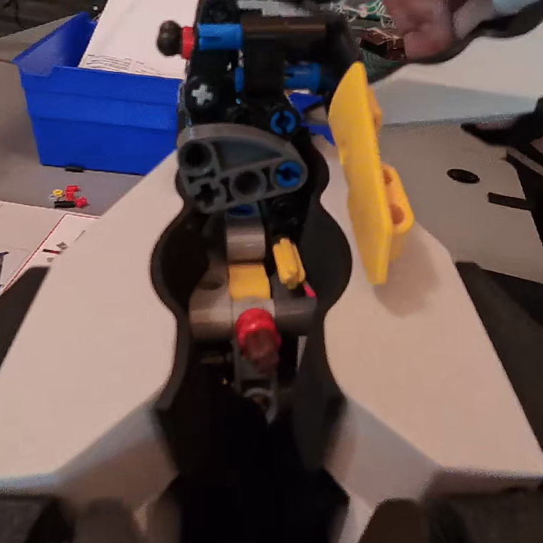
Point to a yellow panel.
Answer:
(366, 172)

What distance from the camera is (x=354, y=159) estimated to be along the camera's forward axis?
92mm

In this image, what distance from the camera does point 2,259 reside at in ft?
1.310

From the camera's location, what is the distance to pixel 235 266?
114 millimetres

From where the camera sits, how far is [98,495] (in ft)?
0.217

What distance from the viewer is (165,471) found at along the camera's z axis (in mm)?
74

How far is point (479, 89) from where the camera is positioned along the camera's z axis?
0.146 metres

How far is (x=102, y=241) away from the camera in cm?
9.9

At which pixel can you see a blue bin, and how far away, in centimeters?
(97, 106), 47.9 centimeters
